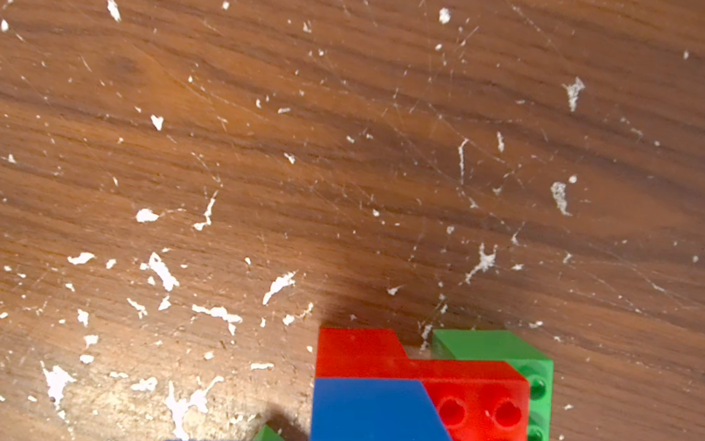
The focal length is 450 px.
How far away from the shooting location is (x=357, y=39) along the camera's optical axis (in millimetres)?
189

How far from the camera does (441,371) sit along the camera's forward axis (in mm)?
147

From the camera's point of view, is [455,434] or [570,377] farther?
[570,377]

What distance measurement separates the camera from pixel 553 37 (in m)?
0.19

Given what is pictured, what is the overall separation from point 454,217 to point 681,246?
88 millimetres

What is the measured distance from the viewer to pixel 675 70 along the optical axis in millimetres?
196

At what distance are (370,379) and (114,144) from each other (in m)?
0.14

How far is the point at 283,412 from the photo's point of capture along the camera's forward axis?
7.47 inches

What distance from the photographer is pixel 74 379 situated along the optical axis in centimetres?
18.3

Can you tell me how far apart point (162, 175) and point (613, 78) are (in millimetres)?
181

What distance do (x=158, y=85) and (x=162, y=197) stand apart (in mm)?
43

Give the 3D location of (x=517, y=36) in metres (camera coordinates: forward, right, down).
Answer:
(0.193, 0.062, -0.065)

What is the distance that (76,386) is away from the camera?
7.22 inches

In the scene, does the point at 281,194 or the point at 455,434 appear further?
the point at 281,194

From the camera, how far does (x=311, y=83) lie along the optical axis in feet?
0.62

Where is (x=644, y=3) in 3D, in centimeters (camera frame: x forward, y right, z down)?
(19.5, 10.7, -7.4)

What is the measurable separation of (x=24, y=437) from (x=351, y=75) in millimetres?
209

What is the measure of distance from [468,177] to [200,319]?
12.4 centimetres

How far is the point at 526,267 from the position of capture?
0.640 feet

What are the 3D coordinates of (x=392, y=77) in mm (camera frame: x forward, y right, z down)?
(190, 14, -52)

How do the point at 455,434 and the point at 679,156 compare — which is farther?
the point at 679,156
